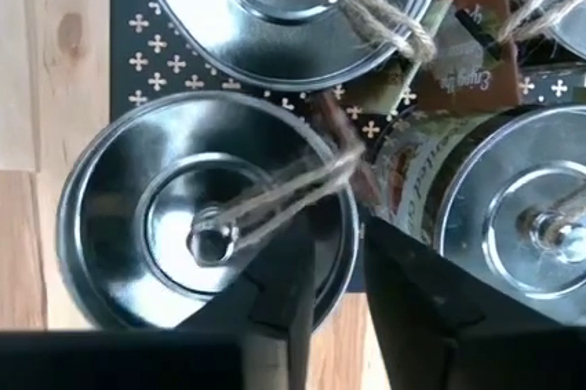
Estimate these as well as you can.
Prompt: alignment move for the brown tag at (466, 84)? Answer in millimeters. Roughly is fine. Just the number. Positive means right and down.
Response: (41, -27)

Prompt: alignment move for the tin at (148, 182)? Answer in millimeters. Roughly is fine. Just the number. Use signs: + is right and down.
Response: (-53, -6)

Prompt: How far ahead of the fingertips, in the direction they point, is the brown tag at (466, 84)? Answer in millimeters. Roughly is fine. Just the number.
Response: 43

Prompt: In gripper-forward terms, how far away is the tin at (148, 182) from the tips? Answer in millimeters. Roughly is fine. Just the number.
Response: 16

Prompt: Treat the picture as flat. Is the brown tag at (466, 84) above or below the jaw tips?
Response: above

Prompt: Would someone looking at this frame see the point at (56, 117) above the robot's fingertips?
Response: yes

